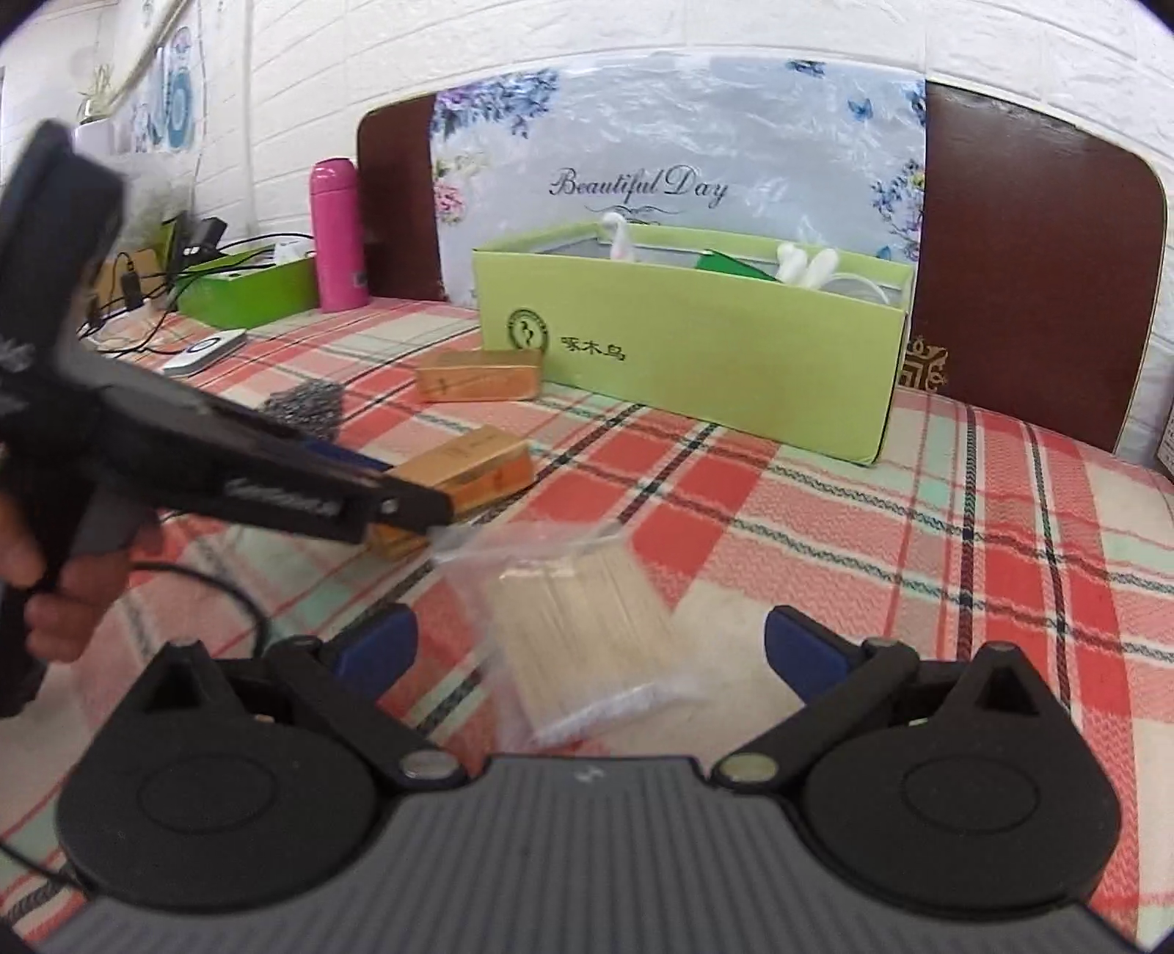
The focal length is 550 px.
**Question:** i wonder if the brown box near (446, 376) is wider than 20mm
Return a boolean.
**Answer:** true

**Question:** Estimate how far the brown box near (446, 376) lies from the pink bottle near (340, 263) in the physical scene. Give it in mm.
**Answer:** roughly 389mm

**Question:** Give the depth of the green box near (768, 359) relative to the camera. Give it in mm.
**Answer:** roughly 274mm

